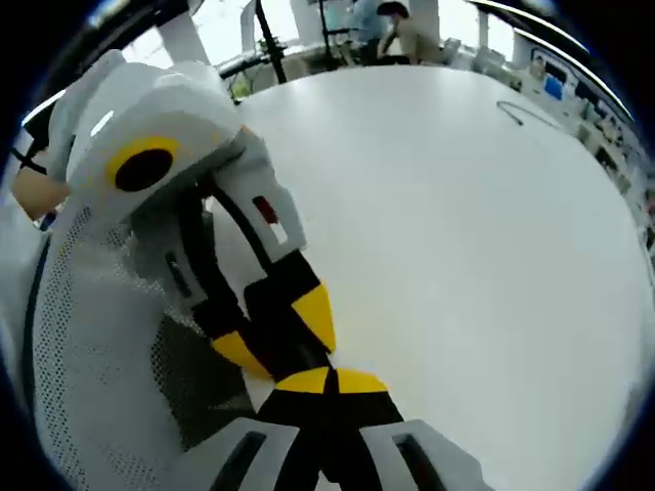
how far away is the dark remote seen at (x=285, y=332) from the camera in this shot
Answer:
13.4 centimeters.
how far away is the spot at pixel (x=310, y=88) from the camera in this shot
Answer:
39.6 centimeters.
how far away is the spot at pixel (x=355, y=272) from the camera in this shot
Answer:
16.4 centimeters.
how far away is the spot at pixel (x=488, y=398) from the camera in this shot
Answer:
10.1 centimeters.
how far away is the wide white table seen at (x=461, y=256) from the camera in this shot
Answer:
15.6 centimeters.
